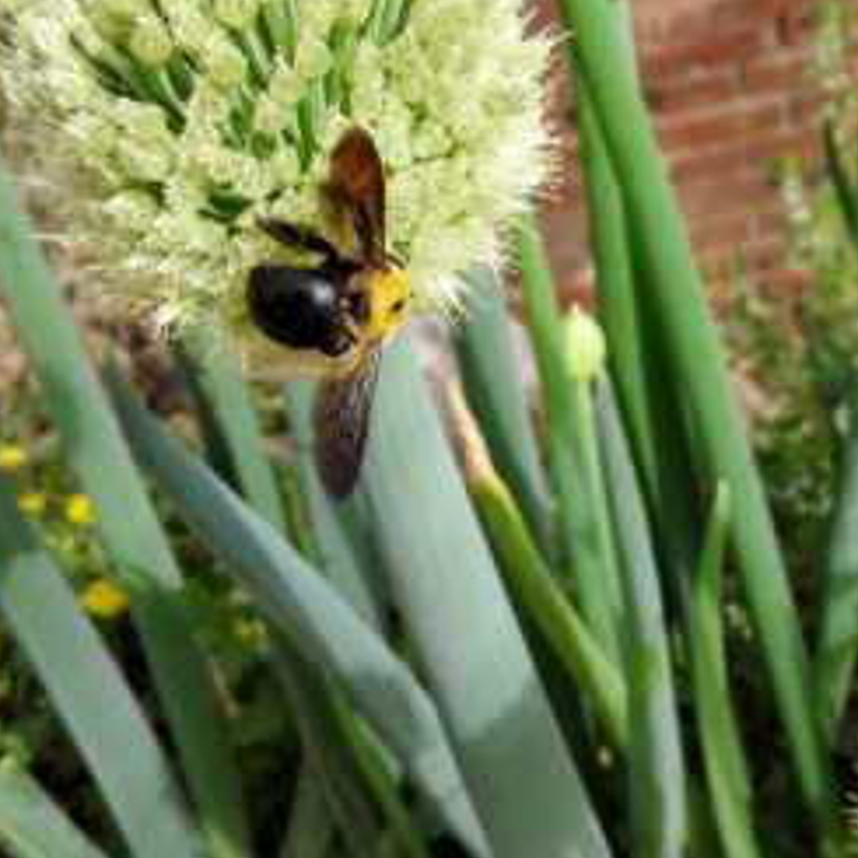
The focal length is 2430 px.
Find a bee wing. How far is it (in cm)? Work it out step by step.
Location: (344, 421)
Opposite edges: (330, 492), (376, 344)
Size in the image = √((376 − 330)² + (492 − 344)²) = 155 px
Real size ≈ 2.0 cm
Depth = focal length × real size ÷ size in the image = 2430 × 2.0 ÷ 155 = 31.4 cm
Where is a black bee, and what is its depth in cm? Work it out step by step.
Location: (337, 302)
Opposite edges: (330, 492), (351, 127)
Size in the image = √((351 − 330)² + (492 − 127)²) = 366 px
Real size ≈ 4.6 cm
Depth = focal length × real size ÷ size in the image = 2430 × 4.6 ÷ 366 = 30.5 cm
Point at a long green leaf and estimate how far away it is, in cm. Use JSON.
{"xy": [646, 681], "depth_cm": 40.6}
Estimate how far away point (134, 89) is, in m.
0.322
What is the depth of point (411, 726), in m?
0.417
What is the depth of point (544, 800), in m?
0.404
